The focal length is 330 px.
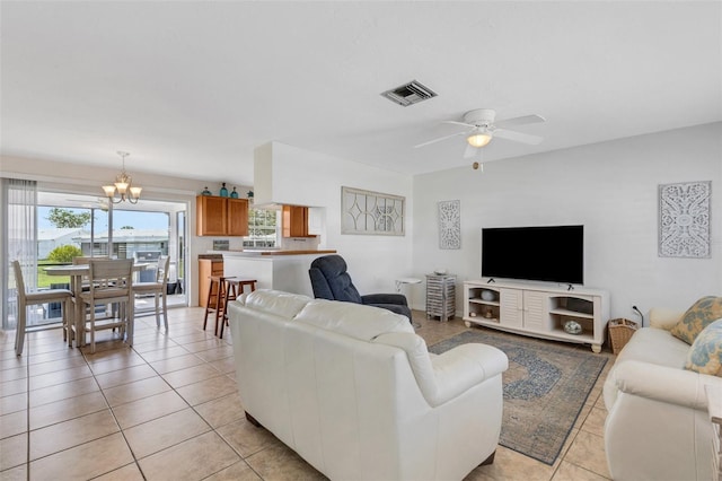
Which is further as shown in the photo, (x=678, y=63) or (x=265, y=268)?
(x=265, y=268)

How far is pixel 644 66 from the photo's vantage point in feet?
7.32

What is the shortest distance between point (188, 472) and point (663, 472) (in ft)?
7.64

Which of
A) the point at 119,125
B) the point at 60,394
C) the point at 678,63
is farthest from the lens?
the point at 119,125

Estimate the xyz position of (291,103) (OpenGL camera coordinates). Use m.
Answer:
(-0.59, 1.16, -2.82)

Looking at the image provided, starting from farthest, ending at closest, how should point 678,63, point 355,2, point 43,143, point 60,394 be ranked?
point 43,143
point 60,394
point 678,63
point 355,2

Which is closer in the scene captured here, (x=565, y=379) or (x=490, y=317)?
(x=565, y=379)

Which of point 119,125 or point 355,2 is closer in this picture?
point 355,2

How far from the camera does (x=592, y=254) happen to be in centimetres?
407

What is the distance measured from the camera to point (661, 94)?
2676 millimetres

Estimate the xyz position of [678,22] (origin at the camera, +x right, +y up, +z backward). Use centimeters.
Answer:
(171, 117, -180)

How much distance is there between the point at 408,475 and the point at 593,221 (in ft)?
13.1

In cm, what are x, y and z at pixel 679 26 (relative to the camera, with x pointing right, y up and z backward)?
(175, 117, -184)

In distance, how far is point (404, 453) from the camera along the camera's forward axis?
1.27 meters

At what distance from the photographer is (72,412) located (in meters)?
2.38

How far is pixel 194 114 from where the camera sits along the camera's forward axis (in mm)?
3027

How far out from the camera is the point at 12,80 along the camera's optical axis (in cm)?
238

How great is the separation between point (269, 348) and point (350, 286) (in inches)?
81.2

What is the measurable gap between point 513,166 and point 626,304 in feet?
7.14

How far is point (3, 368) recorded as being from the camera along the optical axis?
318cm

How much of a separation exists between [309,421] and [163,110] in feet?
9.23

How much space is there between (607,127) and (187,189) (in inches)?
246

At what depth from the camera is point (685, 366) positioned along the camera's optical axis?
1.79m
